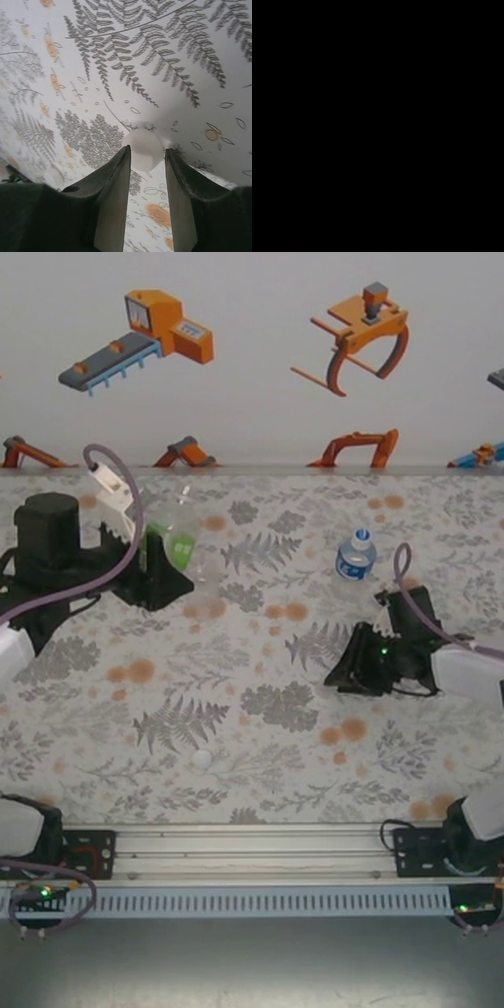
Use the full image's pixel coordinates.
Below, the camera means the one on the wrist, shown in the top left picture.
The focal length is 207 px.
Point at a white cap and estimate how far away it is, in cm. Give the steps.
Location: (143, 148)
Edge pixels: (135, 129), (153, 169)
Size in pixels = √((153 - 135)² + (169 - 129)²) = 44 px
Physical size ≈ 3.3 cm
Distance from the camera = focal length · physical size / size in pixels = 207 · 3.3 / 44 = 15.5 cm
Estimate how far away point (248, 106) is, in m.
0.10
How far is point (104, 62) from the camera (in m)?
0.15
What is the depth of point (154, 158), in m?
0.15
